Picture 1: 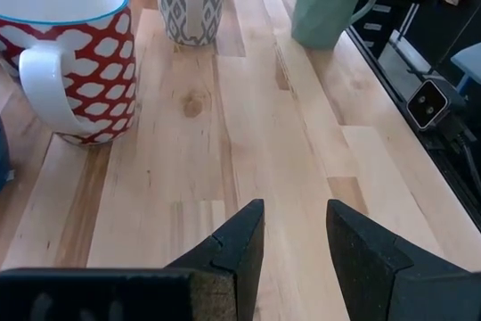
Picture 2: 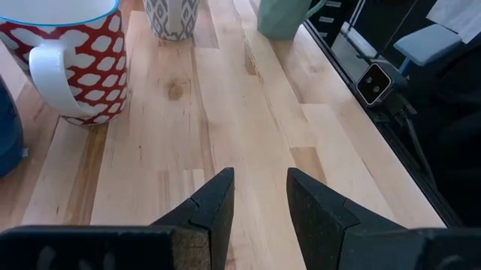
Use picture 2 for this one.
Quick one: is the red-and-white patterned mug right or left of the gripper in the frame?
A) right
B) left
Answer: B) left
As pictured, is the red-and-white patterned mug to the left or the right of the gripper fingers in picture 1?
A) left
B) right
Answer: A) left
